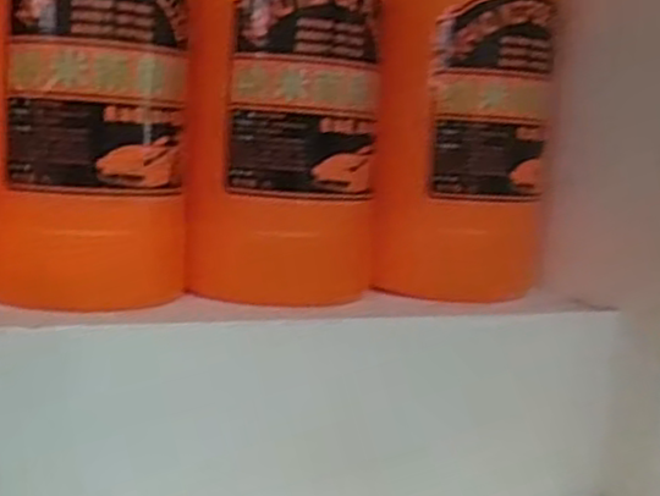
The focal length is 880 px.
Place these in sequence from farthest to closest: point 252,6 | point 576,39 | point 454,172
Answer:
point 576,39 → point 454,172 → point 252,6

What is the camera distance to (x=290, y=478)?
20.76 inches

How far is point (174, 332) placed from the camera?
0.488m

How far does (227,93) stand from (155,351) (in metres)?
0.147

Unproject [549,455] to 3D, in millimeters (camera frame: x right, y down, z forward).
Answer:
(134, 127, 554)

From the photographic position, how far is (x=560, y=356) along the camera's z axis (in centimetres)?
54.6

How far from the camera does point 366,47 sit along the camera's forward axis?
48.8cm

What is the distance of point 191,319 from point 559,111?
27.8 centimetres

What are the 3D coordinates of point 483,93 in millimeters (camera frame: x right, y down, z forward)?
(88, -90, 520)

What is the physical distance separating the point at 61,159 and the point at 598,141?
1.077 feet

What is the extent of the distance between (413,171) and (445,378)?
0.426 ft

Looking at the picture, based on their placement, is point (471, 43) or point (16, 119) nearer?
point (16, 119)

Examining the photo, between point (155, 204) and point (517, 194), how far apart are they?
21.2 centimetres

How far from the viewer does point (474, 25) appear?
51.6cm

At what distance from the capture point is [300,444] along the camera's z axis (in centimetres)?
53.0

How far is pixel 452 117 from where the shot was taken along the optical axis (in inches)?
20.50

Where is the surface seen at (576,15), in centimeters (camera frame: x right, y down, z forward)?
(15.8, -15.0, 58.3)

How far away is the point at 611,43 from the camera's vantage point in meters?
0.556

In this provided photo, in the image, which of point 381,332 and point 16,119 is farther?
point 381,332

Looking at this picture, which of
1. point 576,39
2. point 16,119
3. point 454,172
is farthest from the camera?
point 576,39

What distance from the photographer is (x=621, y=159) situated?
0.545 m

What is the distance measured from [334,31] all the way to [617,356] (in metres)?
0.251
